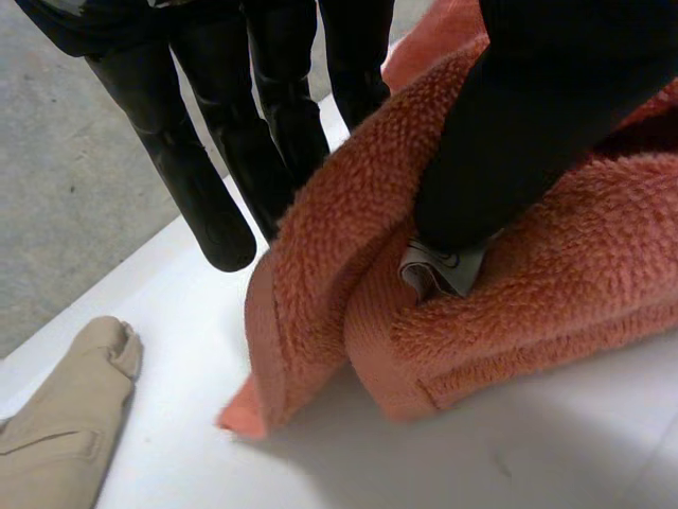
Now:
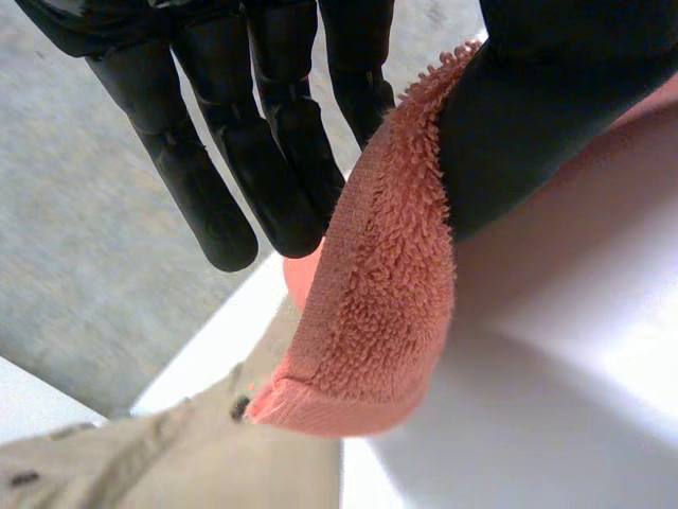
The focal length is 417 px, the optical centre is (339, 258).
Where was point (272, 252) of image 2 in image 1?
[120, 264]
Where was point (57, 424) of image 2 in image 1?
out of view
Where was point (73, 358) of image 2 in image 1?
out of view
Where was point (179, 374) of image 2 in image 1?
out of view
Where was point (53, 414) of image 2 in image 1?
out of view
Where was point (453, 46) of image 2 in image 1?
hidden
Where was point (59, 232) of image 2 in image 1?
out of view
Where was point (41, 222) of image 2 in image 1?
out of view
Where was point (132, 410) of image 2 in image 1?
out of view
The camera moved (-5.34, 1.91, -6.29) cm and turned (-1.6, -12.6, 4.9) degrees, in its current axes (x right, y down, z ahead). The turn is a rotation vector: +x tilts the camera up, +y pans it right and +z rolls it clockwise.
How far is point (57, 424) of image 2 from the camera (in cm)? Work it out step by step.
In image 1: out of view, so can't triangulate
Depth by eye ~ 52.1 cm
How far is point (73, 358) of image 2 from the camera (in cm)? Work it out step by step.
In image 1: out of view, so can't triangulate
Depth by eye ~ 57.1 cm
